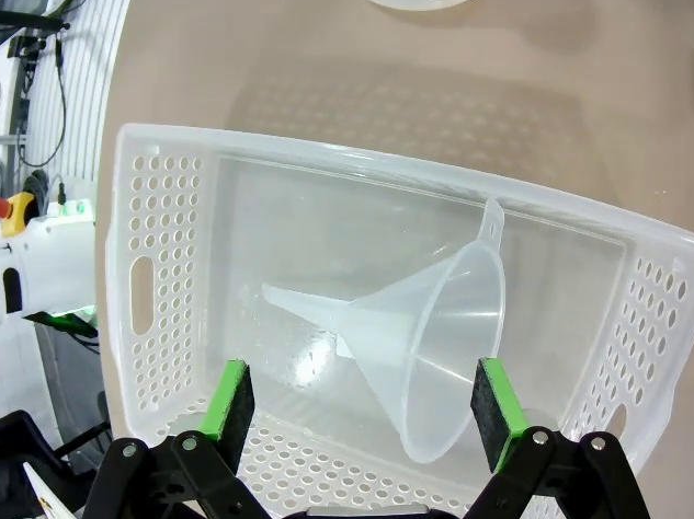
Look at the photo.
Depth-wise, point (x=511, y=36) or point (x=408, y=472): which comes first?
Point (x=511, y=36), by the look of it.
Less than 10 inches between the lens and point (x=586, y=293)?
Yes.
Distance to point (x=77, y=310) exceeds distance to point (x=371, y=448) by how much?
by 10.0 inches
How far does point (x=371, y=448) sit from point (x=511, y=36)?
Approximately 10.7 inches.
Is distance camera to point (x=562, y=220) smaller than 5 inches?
No.
